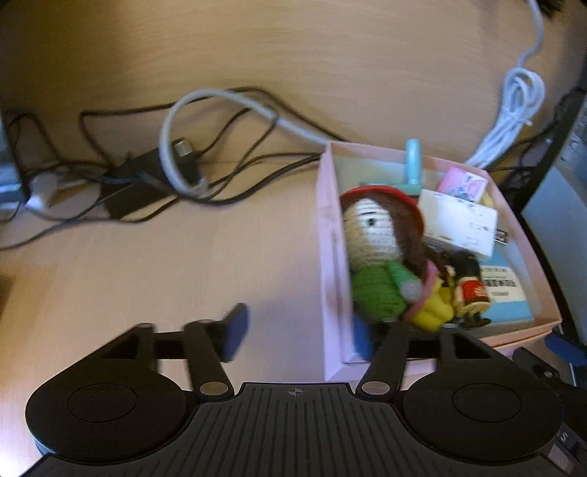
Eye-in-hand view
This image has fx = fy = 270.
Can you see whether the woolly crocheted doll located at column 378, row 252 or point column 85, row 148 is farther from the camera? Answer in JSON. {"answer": "point column 85, row 148"}
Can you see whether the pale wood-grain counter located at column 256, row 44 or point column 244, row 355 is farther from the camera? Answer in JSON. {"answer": "pale wood-grain counter located at column 256, row 44"}
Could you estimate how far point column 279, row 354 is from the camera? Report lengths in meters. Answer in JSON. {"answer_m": 0.185}
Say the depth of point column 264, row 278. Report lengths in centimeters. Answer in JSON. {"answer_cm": 22.5}
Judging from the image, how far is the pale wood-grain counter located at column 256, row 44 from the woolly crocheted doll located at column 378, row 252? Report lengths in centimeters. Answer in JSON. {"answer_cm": 23.7}
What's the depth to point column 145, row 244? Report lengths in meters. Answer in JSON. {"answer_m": 0.230}
